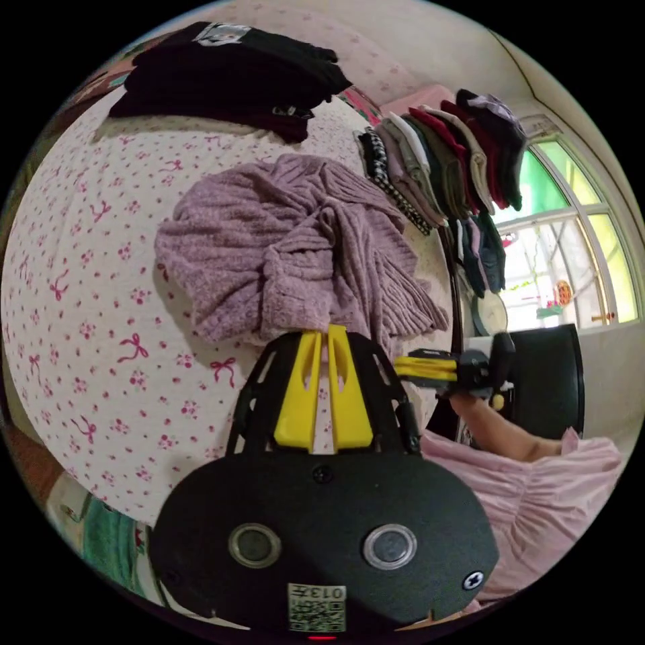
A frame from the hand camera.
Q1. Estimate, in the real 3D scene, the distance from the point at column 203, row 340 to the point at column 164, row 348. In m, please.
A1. 0.040

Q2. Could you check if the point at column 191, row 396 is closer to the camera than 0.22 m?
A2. yes

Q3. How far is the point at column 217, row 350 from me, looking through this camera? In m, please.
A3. 0.169

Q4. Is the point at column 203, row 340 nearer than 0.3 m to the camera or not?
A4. yes

